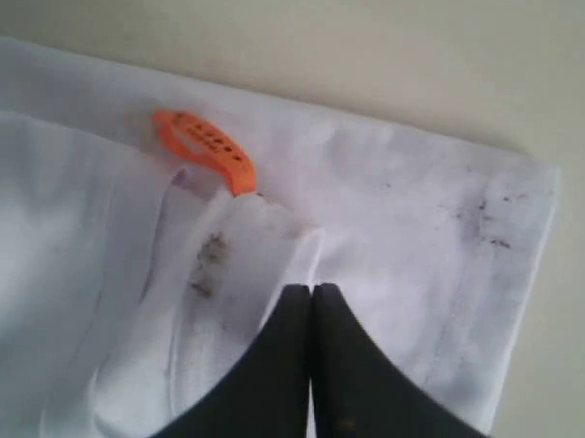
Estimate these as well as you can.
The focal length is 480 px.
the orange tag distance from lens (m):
0.175
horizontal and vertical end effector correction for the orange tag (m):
left by 0.045 and up by 0.031
